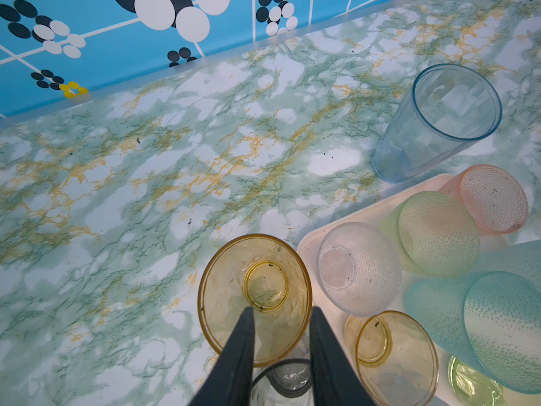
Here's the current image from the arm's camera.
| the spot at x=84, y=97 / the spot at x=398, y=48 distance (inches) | 22.6 |
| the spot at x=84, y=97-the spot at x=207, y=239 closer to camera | spot at x=207, y=239 |
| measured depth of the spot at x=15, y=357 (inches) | 11.8 |
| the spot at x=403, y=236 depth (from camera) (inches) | 8.3 |
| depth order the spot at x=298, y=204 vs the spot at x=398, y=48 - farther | spot at x=398, y=48 |
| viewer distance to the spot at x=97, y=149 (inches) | 14.5 |
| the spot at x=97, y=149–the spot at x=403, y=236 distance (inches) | 17.4 |
